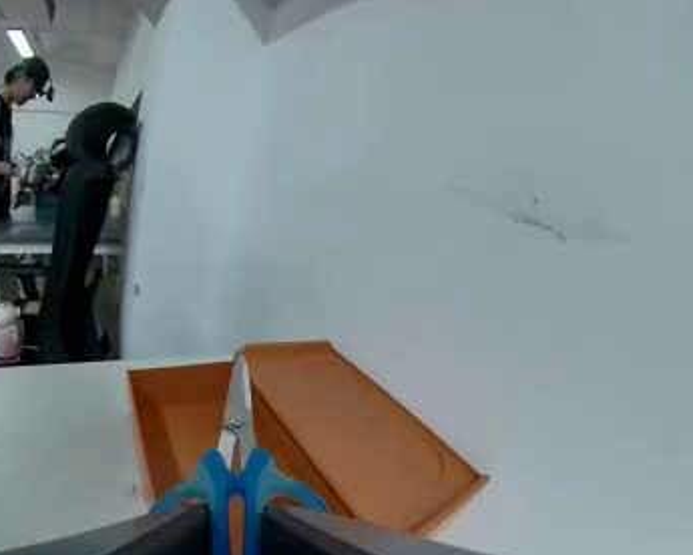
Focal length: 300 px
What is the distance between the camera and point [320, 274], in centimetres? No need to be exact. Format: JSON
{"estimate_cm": 50}
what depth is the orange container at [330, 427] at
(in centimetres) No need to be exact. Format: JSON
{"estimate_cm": 27}
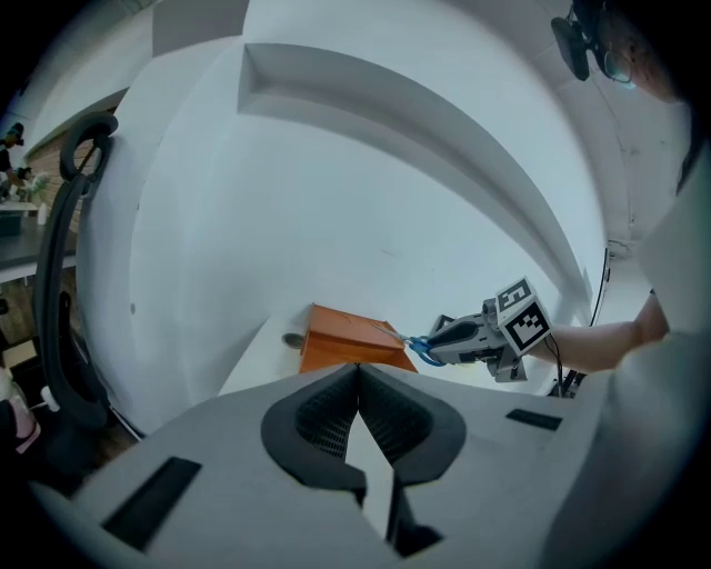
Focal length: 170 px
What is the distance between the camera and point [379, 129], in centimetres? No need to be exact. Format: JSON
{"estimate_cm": 46}
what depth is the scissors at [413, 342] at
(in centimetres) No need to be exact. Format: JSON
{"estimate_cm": 29}
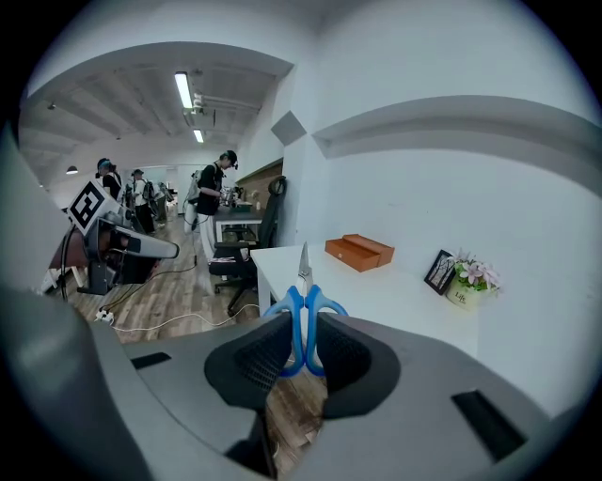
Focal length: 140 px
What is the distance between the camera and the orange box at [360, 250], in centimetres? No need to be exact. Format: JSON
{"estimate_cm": 76}
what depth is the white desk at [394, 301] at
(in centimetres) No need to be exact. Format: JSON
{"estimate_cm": 42}
